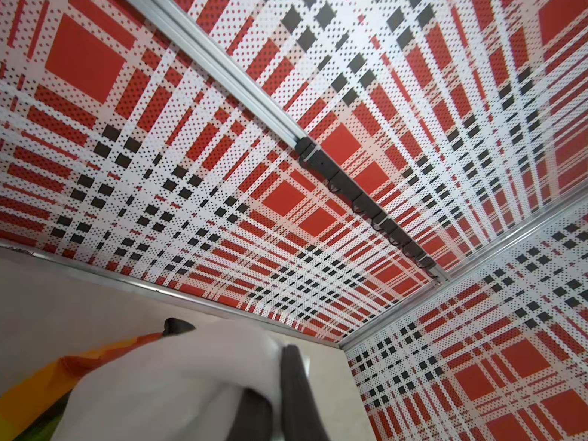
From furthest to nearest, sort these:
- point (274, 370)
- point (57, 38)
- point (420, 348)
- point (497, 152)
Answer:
point (420, 348)
point (497, 152)
point (57, 38)
point (274, 370)

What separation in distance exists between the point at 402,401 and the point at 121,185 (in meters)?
0.991

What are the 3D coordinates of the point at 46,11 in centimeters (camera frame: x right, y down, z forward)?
(-27.9, -21.9, 26.0)

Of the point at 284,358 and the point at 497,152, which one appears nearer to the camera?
the point at 284,358

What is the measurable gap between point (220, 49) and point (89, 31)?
0.505ft

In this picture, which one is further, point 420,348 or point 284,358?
point 420,348

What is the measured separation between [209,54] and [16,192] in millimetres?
380

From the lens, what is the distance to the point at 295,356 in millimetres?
86

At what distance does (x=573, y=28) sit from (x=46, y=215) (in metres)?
0.945

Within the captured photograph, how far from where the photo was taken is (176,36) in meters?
0.282

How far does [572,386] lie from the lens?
2.133 ft

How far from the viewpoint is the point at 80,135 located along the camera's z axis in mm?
350

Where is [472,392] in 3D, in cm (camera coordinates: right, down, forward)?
(50.0, 45.7, 75.6)

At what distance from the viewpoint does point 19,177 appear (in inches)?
14.22

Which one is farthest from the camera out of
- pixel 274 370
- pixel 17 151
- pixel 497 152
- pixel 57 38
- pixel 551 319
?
pixel 551 319

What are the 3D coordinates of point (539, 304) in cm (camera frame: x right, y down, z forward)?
(66.7, 21.4, 74.2)

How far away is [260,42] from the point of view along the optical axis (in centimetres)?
33.7

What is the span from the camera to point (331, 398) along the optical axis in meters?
0.772

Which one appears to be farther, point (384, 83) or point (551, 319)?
point (551, 319)

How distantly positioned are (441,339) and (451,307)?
103 millimetres

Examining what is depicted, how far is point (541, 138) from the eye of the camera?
600 mm

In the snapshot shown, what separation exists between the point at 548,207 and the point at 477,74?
574mm

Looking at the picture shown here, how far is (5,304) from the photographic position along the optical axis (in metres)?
0.351
